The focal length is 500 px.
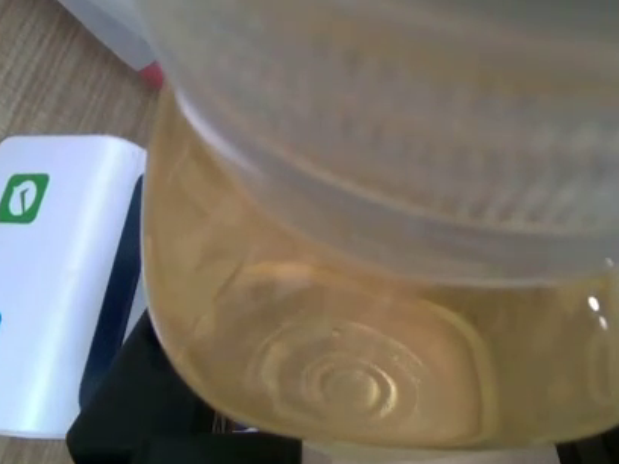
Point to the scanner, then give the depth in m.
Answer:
[23, 297], 0.147 m

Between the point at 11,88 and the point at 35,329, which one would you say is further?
the point at 11,88

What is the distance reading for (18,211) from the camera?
0.523ft

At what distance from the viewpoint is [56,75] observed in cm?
20.1

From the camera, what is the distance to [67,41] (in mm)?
205

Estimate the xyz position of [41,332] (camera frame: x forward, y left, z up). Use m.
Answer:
(0.143, 0.075, -0.028)

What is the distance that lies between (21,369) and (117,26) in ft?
0.403

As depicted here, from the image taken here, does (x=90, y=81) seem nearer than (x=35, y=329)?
No

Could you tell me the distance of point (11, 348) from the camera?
0.466 ft

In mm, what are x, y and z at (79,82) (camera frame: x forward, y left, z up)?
(211, 96, 63)

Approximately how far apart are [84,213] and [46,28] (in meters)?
0.091

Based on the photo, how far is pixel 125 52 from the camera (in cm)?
20.9

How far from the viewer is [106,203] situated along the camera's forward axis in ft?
0.516

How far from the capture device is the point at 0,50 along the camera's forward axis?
180 mm

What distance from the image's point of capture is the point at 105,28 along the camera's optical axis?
7.31 inches

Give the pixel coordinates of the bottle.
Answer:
(454, 176)

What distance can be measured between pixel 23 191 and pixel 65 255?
0.099 ft

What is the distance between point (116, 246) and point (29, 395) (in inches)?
1.82
